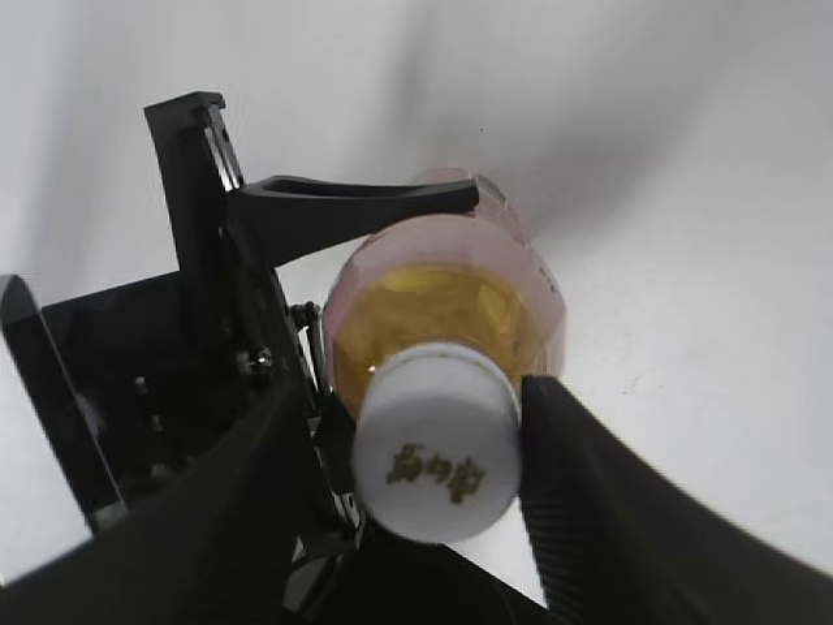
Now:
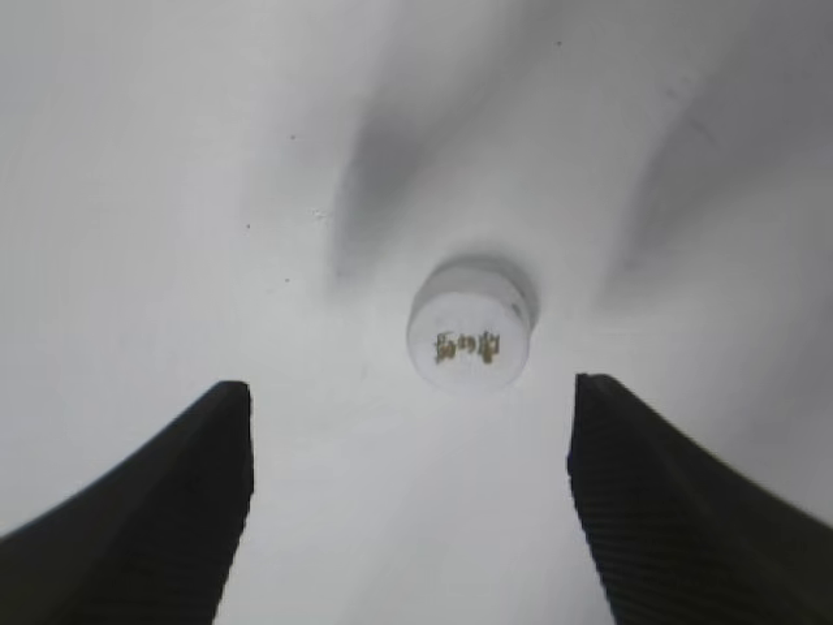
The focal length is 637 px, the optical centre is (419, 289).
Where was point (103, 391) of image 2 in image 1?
[716, 433]
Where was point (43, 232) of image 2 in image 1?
[709, 334]
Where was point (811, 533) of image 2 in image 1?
on the gripper
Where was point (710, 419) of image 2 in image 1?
out of view
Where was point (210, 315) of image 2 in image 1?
[809, 388]
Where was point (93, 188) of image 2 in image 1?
[752, 311]
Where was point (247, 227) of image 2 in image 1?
out of view
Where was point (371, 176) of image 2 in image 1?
out of view
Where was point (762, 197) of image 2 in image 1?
out of view
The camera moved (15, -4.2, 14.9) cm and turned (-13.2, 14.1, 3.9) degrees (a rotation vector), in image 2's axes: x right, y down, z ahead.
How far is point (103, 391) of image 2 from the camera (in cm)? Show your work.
Match in image 1: (716, 433)
Lens distortion: small
Without the rotation = (716, 433) rotated by (13.2, -14.1, -3.9) degrees = (541, 265)
Shift in x = 541 - 103 = 438 px
Pixels from centre = 541 - 419 = 122 px
Depth = (focal length · move right - pixels from centre · move ahead) / shift = (637 · 15 - 122 · 14.9) / 438 = (9555 - 1817.8) / 438 = 7737.2 / 438 = 17.7 cm
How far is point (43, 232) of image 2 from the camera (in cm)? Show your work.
Match in image 1: (709, 334)
Lens distortion: small
Without the rotation = (709, 334) rotated by (13.2, -14.1, -3.9) degrees = (535, 174)
Shift in x = 535 - 43 = 492 px
Pixels from centre = 535 - 419 = 116 px
Depth = (focal length · move right - pixels from centre · move ahead) / shift = (637 · 15 - 116 · 14.9) / 492 = (9555 - 1728.4) / 492 = 7826.6 / 492 = 15.9 cm
